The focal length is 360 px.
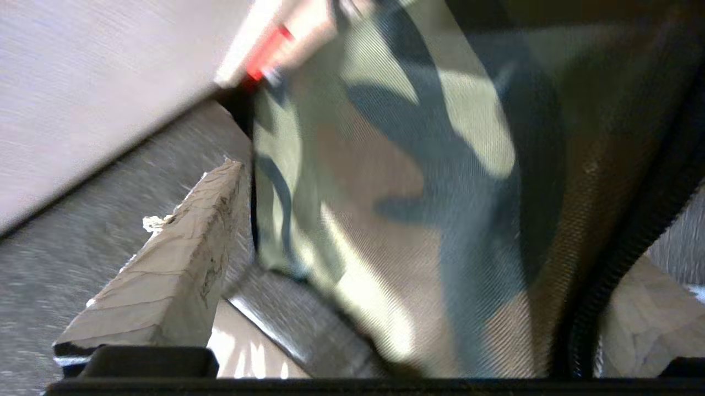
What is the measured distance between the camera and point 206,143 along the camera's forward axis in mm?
590

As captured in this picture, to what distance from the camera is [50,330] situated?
19.05 inches

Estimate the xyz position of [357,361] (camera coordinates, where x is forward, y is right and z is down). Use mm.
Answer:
(738, 12, 338)

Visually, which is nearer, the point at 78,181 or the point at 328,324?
the point at 78,181

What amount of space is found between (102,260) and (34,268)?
7.6 centimetres

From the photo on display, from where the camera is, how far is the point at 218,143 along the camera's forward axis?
0.600 meters

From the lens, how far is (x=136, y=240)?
1.748 feet

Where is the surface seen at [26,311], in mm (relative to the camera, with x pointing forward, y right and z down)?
(473, -436, 150)

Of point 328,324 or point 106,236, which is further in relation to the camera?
point 328,324

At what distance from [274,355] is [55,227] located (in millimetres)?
410

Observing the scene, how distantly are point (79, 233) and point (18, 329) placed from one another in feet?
0.459

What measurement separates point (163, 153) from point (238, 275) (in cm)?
24.4

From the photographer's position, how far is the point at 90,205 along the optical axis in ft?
1.670

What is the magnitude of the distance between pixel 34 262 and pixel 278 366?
419mm

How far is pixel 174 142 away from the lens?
1.861ft

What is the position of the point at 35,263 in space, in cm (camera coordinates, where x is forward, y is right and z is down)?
(47.8, -42.8, 8.7)

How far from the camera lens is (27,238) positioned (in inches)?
18.75

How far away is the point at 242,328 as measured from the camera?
2.118ft

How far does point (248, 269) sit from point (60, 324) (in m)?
0.272

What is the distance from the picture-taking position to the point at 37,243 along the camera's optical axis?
1.575ft
